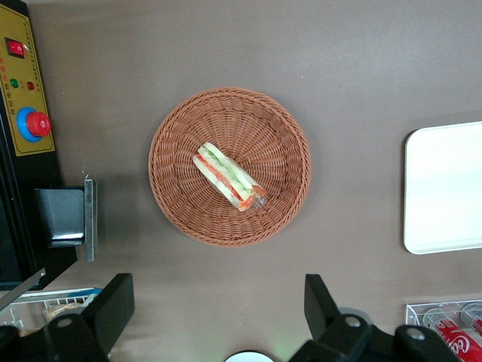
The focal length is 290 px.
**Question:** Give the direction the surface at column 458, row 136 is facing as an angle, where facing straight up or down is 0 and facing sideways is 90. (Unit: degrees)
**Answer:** 1

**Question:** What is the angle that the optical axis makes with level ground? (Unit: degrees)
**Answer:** 76

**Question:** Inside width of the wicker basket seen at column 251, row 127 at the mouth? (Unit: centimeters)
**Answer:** 27.5

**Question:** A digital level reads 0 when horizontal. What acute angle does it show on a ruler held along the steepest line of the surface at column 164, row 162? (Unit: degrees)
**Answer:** 59

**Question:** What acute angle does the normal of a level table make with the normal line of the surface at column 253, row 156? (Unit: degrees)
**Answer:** 2

